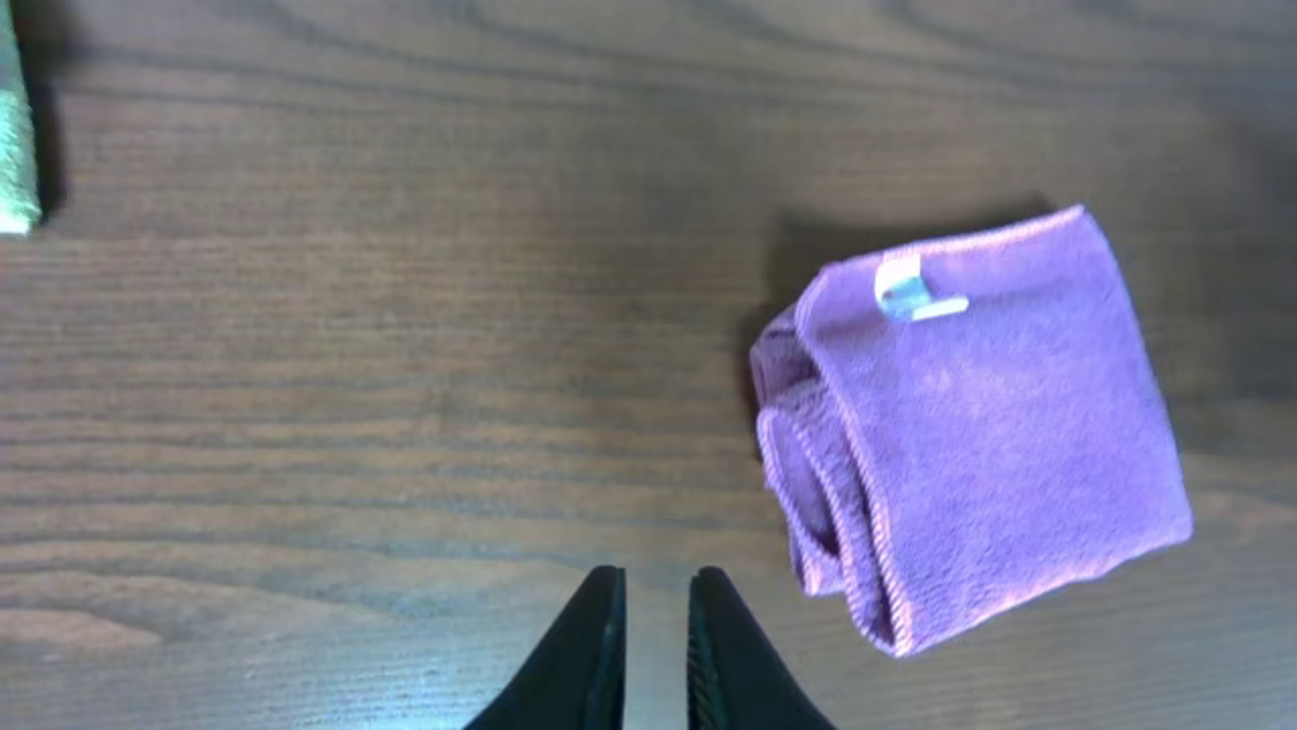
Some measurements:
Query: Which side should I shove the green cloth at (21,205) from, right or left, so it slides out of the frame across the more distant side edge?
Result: Left.
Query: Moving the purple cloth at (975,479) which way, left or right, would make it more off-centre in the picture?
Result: Right.
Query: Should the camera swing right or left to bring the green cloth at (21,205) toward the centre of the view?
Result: Left.
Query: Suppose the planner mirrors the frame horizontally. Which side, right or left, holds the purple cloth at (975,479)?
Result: Left.
